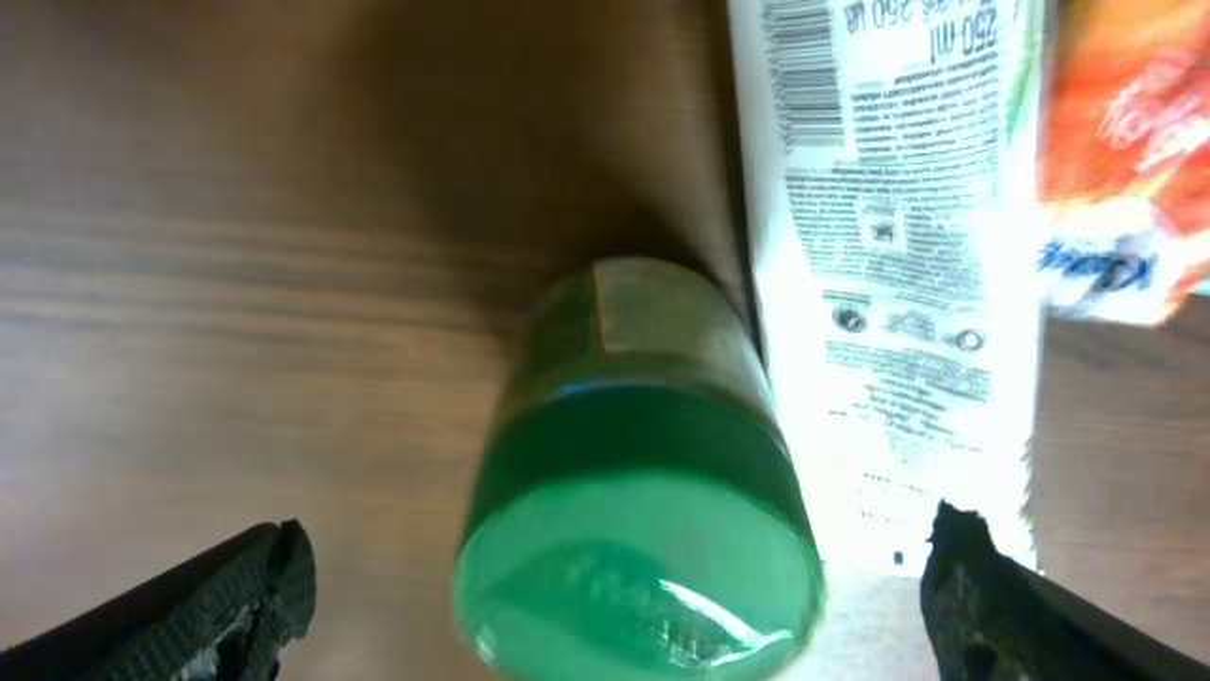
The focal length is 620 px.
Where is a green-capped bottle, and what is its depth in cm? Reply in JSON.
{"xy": [639, 577], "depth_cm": 9.6}
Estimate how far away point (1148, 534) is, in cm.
21.0
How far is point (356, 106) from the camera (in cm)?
14.8
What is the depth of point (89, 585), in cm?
24.4
